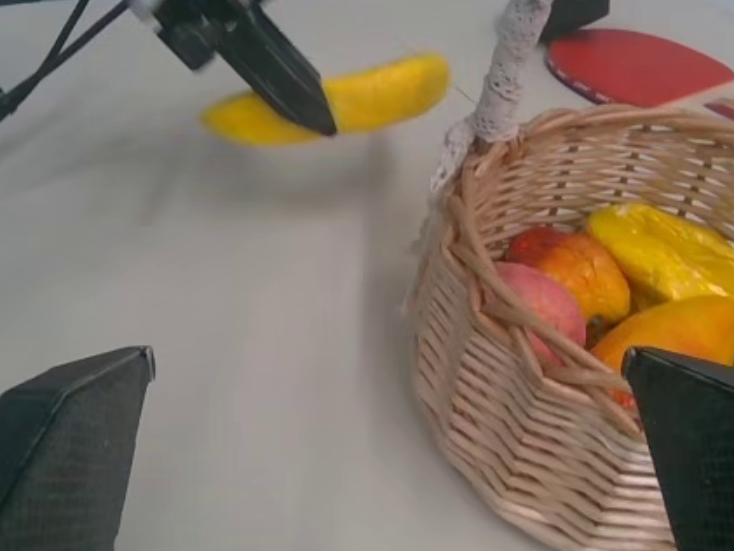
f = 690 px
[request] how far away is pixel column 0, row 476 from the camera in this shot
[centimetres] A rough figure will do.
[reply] That's 6cm.
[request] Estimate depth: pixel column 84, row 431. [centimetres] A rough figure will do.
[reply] 8cm.
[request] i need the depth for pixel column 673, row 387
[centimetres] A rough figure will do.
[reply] Around 9cm.
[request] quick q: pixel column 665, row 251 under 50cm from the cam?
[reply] Yes
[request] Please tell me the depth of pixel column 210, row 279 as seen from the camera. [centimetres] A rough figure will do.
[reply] Close to 38cm.
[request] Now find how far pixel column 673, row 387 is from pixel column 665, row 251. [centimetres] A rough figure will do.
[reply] Around 27cm.
